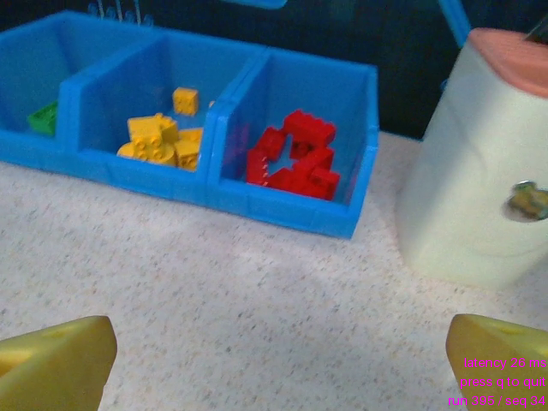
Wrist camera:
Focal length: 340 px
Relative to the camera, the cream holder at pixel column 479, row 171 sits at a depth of 25.2 cm.
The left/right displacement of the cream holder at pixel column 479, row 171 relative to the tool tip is 15.3 cm right.
